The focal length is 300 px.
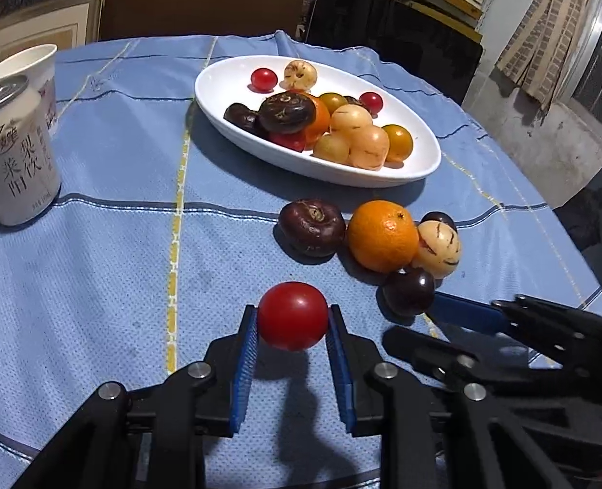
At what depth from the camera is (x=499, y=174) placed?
0.36m

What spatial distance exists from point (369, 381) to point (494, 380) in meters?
0.06

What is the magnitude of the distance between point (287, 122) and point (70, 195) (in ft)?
0.54

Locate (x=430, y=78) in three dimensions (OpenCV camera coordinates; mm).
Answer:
(674, -852, 1251)

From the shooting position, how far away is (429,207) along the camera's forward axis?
10.26 inches

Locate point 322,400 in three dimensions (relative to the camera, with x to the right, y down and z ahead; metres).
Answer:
(0.011, 0.078, 0.134)

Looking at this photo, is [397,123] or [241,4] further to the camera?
[241,4]

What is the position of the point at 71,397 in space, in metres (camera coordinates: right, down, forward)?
(-0.107, 0.073, 0.095)

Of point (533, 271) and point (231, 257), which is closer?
point (231, 257)

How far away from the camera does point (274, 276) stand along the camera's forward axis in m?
0.17

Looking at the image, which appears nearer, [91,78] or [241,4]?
[91,78]

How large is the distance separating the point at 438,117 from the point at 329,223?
393 millimetres

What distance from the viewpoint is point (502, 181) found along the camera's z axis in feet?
1.16

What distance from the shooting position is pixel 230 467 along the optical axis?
0.333 ft

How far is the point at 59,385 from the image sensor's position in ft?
0.31

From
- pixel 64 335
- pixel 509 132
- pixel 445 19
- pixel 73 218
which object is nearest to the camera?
pixel 64 335

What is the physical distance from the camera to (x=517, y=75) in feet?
3.26

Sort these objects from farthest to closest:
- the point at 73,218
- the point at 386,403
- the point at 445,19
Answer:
the point at 445,19, the point at 73,218, the point at 386,403

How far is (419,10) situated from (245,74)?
1.33 m

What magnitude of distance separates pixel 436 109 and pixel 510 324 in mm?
440

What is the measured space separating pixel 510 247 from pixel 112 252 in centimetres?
32.9

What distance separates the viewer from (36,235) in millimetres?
137

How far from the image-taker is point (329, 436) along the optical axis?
0.400 feet
